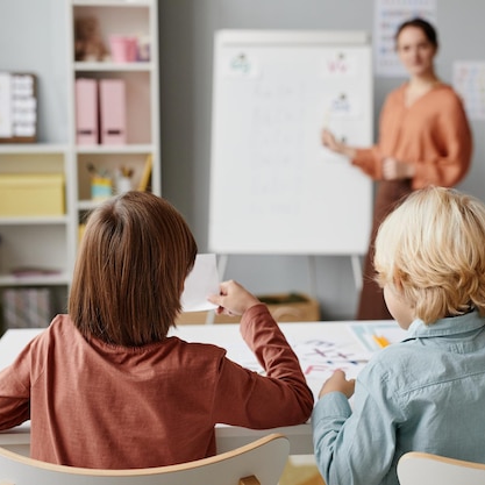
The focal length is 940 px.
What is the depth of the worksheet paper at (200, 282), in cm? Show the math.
Edges: (203, 253), (198, 311)
Actual size ≈ 11.0 cm
Size in pixels = √((203 − 198)² + (311 − 253)²) = 58 px
Depth = focal length × actual size / size in pixels = 940 × 11.0 / 58 = 178.3 cm
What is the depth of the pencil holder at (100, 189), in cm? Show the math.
Edges: (101, 175), (101, 201)
Actual size ≈ 11.7 cm
Size in pixels = 201 − 175 = 26 px
Depth = focal length × actual size / size in pixels = 940 × 11.7 / 26 = 423.0 cm
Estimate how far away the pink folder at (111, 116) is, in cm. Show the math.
Edges: (111, 79), (113, 145)
Actual size ≈ 29.1 cm
Size in pixels = √((113 − 111)² + (145 − 79)²) = 66 px
Depth = focal length × actual size / size in pixels = 940 × 29.1 / 66 = 414.5 cm
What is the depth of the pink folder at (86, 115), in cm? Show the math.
Edges: (86, 78), (87, 145)
Actual size ≈ 29.2 cm
Size in pixels = √((87 − 86)² + (145 − 78)²) = 67 px
Depth = focal length × actual size / size in pixels = 940 × 29.2 / 67 = 409.7 cm
